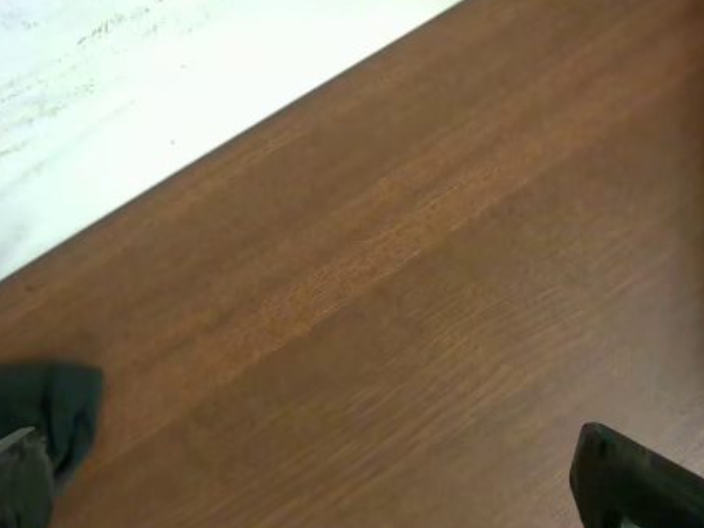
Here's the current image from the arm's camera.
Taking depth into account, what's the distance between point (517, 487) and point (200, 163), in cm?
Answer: 30.2 centimetres.
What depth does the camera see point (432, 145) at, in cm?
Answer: 39.5 centimetres.
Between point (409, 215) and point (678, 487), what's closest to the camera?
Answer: Point (678, 487).
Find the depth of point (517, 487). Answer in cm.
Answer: 33.3 centimetres.
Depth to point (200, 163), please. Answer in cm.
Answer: 38.8 centimetres.
